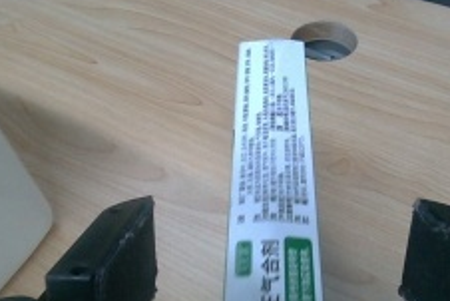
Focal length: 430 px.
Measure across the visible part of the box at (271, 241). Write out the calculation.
True span ≈ 2.6 cm
Edge pixels: (227, 241), (317, 241)
Span in pixels = 317 - 227 = 90 px
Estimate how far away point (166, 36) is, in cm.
34.3
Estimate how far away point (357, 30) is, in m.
0.332
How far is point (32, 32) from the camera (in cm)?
35.9
